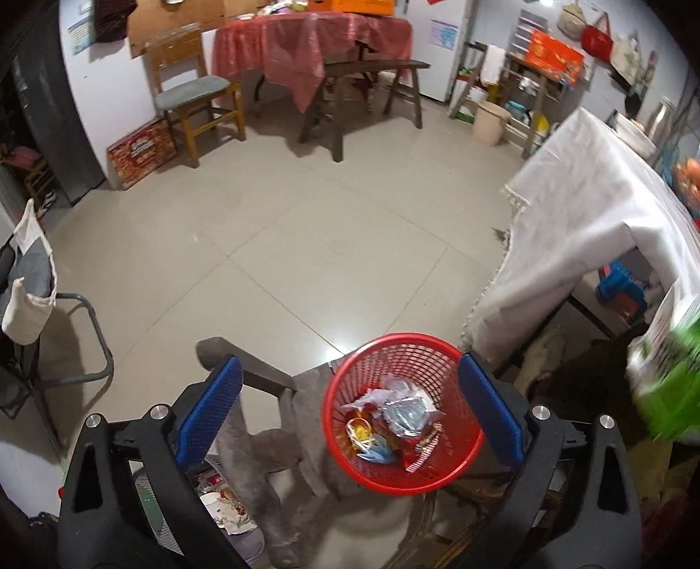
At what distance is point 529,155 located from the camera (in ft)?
4.698

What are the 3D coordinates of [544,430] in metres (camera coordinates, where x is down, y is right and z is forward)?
(0.043, 0.055, 0.054)

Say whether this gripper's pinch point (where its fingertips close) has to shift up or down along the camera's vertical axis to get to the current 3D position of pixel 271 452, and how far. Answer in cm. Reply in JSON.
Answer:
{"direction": "down", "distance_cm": 13.9}

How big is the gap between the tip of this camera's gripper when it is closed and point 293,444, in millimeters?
248

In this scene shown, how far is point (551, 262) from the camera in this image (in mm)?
195

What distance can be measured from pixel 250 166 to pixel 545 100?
1917 millimetres

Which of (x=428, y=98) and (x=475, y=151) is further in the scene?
(x=428, y=98)

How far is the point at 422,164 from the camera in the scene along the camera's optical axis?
118.0cm

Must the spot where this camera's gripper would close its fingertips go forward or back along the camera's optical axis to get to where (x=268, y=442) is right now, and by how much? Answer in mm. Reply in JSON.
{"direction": "forward", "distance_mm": 104}

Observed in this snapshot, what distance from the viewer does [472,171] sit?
1.203 m

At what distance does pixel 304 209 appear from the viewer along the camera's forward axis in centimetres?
94.9

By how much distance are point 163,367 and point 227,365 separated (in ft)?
2.383

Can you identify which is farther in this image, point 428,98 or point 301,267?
point 428,98

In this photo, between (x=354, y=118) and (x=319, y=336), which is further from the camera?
(x=354, y=118)

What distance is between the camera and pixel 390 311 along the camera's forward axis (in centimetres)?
75.0

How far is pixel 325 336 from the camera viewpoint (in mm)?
698

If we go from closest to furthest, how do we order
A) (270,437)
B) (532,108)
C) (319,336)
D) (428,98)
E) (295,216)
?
(270,437), (319,336), (295,216), (532,108), (428,98)

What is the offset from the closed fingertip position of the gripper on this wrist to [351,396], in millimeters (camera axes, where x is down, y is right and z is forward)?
(126, 0, 225)

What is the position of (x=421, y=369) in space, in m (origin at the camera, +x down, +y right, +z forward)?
(0.119, 0.096, 0.348)

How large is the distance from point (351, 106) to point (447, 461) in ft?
6.129

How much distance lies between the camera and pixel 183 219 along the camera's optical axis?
900mm

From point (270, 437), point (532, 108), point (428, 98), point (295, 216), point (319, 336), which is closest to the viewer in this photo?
point (270, 437)

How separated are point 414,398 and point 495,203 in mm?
1065

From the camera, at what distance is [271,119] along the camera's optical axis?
4.498ft

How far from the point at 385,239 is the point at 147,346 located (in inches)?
33.21

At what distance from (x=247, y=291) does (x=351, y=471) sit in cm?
63.8

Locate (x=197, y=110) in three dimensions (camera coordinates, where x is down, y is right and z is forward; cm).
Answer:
(-94.7, -84.7, 108.4)
